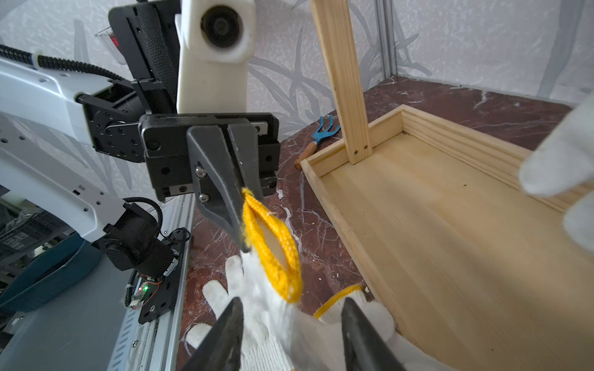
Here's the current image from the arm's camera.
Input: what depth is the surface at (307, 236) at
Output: approx. 362 millimeters
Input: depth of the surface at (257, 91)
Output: approx. 625 millimeters
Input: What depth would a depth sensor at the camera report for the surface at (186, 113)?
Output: approx. 152 millimeters
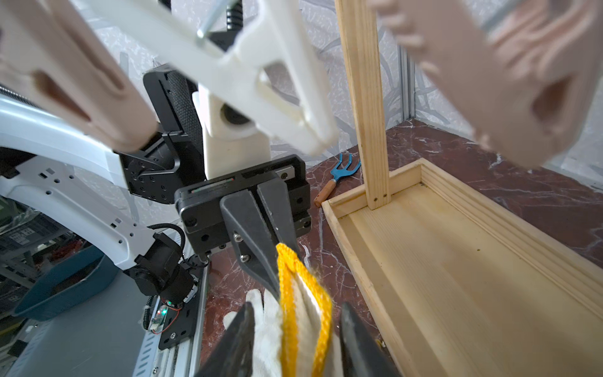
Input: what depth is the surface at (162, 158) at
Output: approx. 221 millimeters
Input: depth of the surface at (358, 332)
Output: approx. 75 millimeters
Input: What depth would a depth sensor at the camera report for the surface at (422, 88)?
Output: approx. 640 millimeters
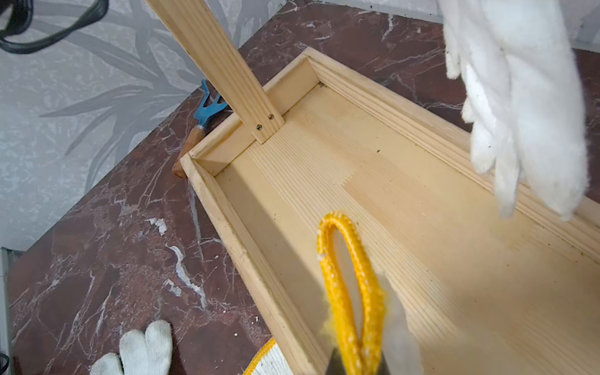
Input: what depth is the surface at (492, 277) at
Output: approx. 256 millimeters
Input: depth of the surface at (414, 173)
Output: approx. 340 millimeters
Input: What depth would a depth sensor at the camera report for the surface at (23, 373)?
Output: approx. 482 millimeters
